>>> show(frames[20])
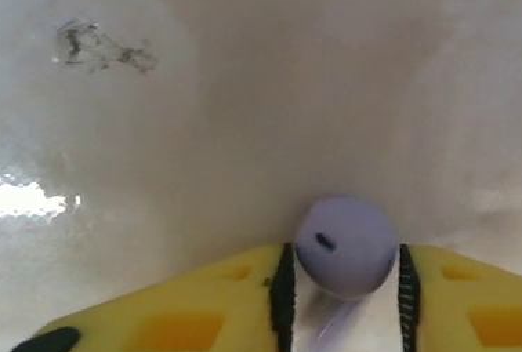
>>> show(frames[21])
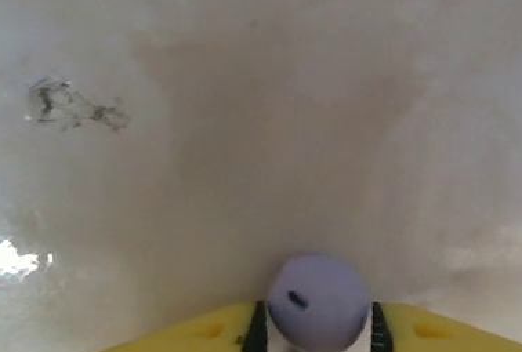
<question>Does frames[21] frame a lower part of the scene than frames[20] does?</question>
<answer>No.</answer>
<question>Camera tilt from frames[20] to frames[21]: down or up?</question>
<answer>Up.</answer>
